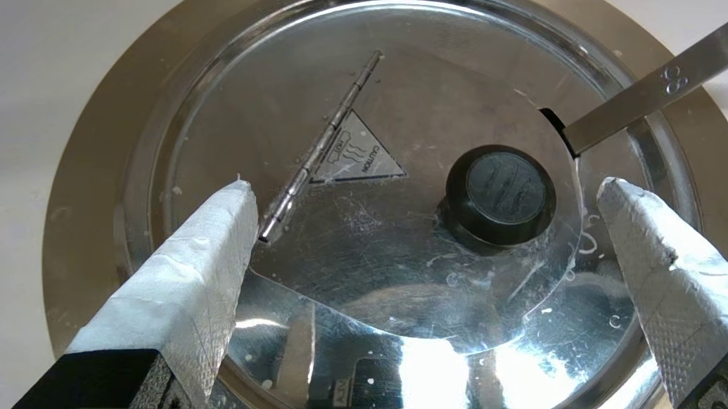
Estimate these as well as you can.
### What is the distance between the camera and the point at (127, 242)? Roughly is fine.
0.18 m

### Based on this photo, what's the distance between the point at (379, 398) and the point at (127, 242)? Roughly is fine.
0.11 m

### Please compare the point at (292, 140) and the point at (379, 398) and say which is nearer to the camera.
the point at (379, 398)

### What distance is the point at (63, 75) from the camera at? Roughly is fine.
0.22 m

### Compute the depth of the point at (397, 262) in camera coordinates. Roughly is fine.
0.18 m

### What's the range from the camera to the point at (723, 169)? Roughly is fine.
0.20 m

